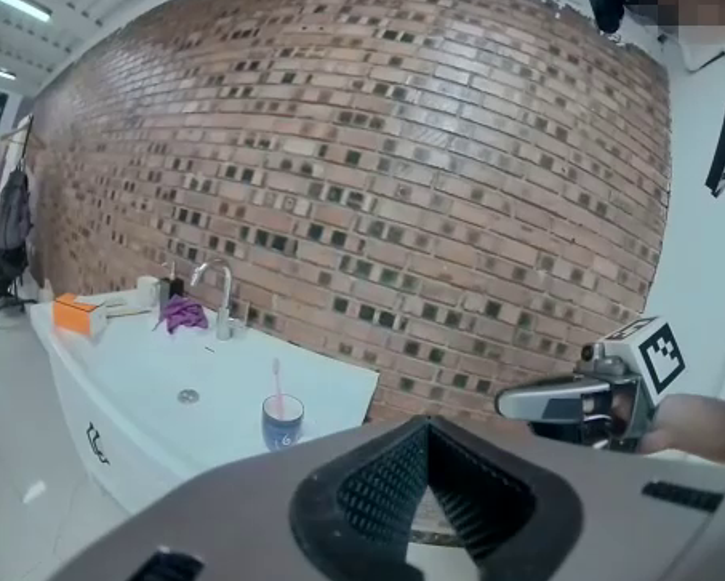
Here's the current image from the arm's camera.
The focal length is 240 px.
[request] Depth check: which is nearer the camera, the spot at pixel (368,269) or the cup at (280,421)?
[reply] cup at (280,421)
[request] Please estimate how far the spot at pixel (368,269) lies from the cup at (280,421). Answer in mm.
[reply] 447
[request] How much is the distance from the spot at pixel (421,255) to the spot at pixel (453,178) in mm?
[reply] 242
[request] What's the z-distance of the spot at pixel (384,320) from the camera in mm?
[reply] 706
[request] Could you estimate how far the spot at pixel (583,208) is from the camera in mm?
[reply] 522
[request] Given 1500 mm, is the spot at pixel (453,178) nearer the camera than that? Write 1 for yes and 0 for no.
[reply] 1
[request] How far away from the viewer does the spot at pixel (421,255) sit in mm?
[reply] 660
